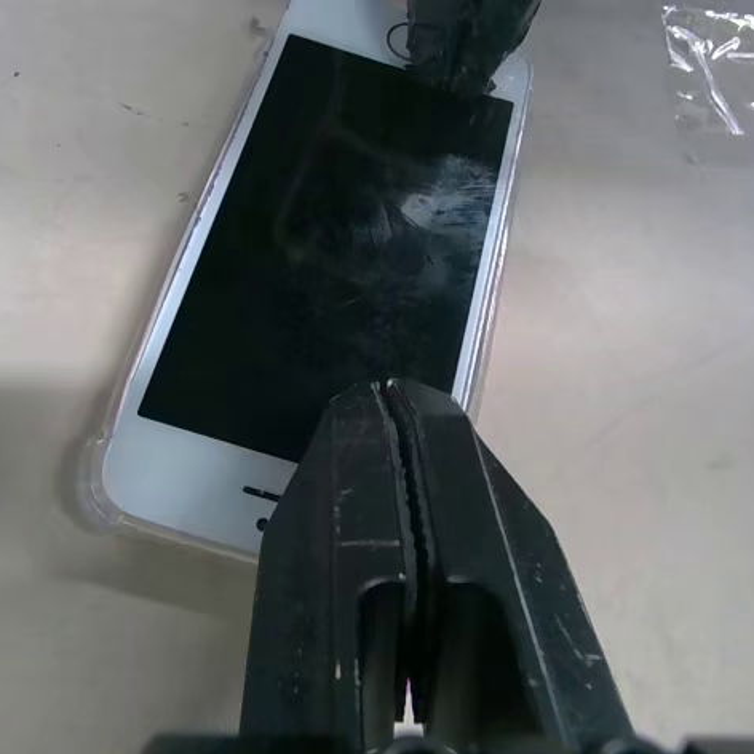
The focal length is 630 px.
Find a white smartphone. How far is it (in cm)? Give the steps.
Location: (341, 256)
Edges: (188, 233), (481, 360)
Apparent span = sqrt((481 - 188)^2 + (360 - 233)^2) = 319 px
Physical span ≈ 5.8 cm
Depth = focal length * physical span / apparent span = 630 * 5.8 / 319 = 11.5 cm
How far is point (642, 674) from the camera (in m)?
0.096
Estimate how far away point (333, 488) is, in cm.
6.8
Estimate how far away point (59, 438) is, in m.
0.097
